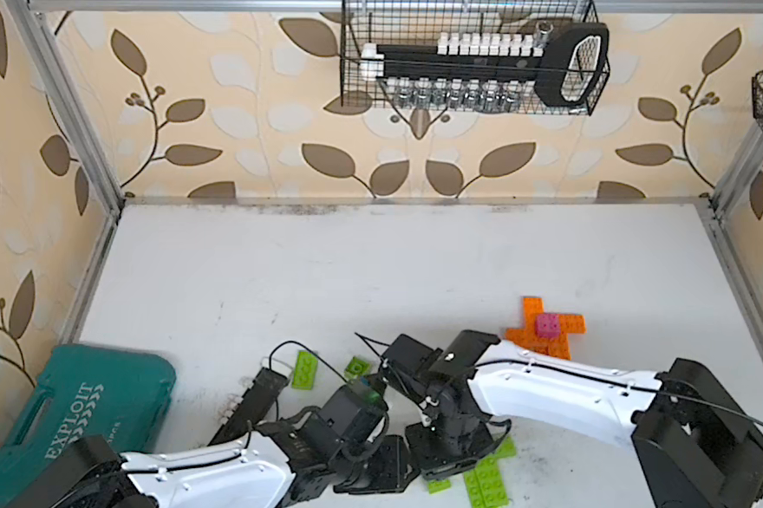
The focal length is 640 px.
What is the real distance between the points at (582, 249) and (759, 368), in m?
0.333
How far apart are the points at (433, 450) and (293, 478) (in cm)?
22.6
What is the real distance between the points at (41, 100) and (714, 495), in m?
1.080
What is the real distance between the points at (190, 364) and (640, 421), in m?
0.719
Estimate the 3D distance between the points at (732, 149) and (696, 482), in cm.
88.2
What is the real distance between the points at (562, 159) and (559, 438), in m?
0.526
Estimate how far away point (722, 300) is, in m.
1.089
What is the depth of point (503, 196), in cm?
125.2
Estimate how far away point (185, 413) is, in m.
0.954
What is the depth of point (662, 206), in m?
1.220
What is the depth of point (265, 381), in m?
0.973
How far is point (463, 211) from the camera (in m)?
1.221
